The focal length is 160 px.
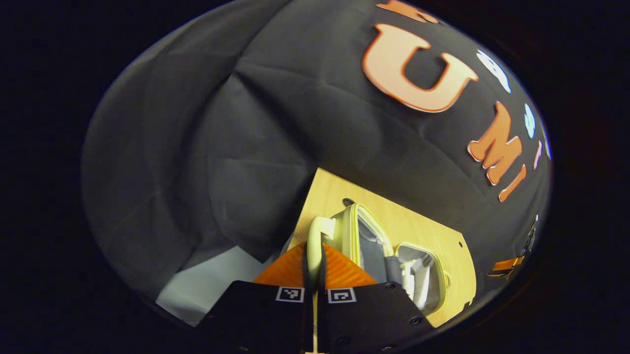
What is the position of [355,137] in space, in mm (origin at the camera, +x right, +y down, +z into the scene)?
(138, -164, 499)

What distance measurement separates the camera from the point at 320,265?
99 mm

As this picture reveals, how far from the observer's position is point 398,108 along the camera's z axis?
386 mm

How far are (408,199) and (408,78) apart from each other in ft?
1.861

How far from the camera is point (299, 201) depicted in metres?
0.740

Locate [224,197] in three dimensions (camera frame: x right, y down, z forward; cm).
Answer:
(-38.1, 8.5, 59.2)

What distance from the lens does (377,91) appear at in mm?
365

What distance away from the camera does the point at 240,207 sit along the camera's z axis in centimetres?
64.8

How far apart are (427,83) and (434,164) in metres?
0.347

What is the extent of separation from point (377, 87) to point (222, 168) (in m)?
0.612

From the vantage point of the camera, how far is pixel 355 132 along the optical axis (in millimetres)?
484

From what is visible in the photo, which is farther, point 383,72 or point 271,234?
point 271,234

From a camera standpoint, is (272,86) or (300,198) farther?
(300,198)

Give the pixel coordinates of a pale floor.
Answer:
(217, 271)

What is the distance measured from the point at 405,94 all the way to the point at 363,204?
18.97 inches

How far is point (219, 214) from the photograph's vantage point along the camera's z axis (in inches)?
24.98

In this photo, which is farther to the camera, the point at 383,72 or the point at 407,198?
the point at 407,198

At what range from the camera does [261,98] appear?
16.46 inches
